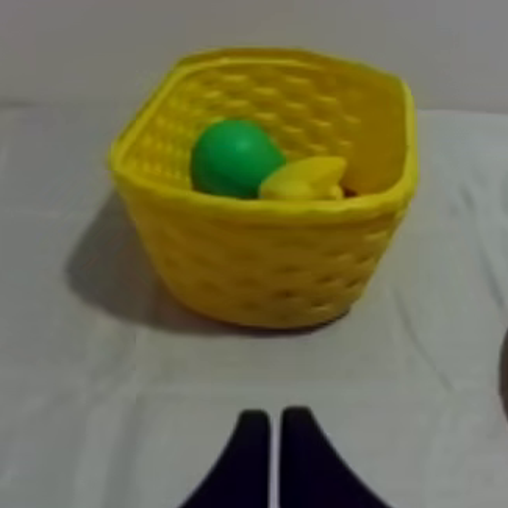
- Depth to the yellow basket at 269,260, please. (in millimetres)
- It's roughly 339 millimetres from the lens.
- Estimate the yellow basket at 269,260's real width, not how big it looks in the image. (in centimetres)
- Somewhere near 17.1 centimetres.
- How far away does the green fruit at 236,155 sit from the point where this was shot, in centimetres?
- 42.9 centimetres.
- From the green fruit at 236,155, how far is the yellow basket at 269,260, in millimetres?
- They're about 120 millimetres apart.
